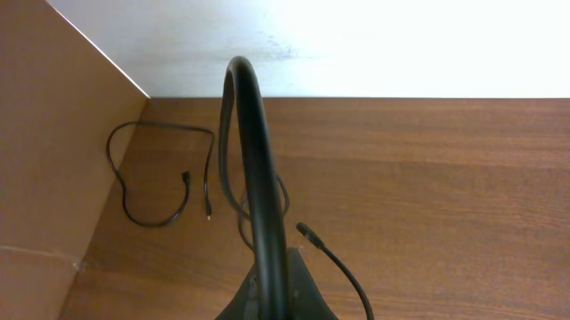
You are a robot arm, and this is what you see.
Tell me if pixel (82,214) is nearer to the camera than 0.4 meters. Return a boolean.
False

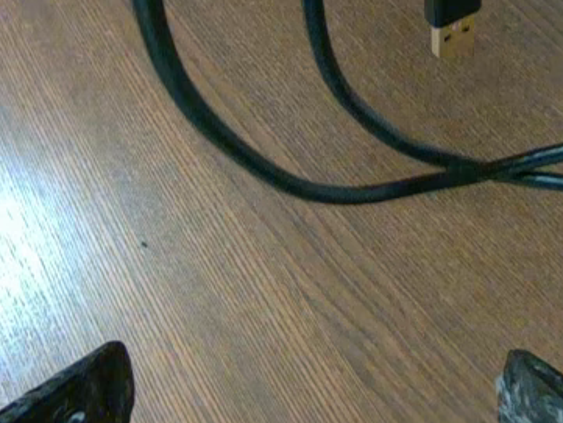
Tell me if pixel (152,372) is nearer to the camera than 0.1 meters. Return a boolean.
False

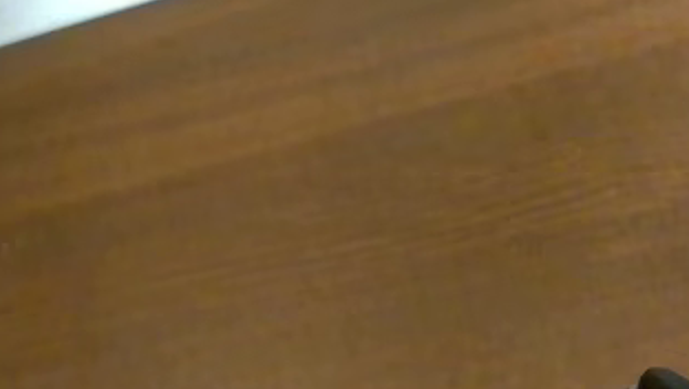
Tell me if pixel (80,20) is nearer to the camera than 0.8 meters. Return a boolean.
True

